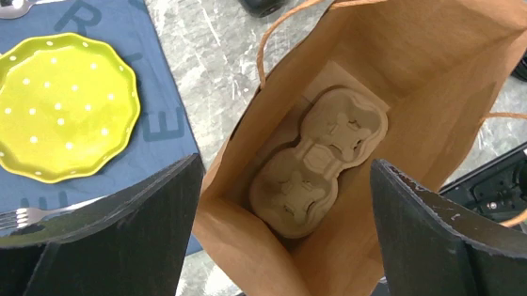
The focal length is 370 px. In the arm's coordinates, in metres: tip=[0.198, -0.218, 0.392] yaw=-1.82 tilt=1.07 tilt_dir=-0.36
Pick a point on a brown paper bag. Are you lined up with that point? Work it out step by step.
Brown paper bag: at (431, 52)
Where the gripper would land if it went straight down: (244, 180)
Gap right in the picture: about 0.175 m
Gap up in the picture: about 0.129 m
Picture right, in the arm's axes = (cos(yaw), sin(yaw)) = (cos(-1.82), sin(-1.82)) = (-0.247, -0.969)
Picture up, in the arm's axes = (-sin(yaw), cos(yaw)) = (0.969, -0.247)
Move = gap right * picture right + gap up * picture up = 0.175 * (-0.247, -0.969) + 0.129 * (0.969, -0.247) = (0.082, -0.201) m
Target = tip + move = (0.198, -0.218) + (0.082, -0.201) = (0.280, -0.419) m
Distance to move = sqrt(0.082^2 + (-0.201)^2) = 0.217 m
Lined up (within 0.02 m)? 0.217 >= 0.02, so no
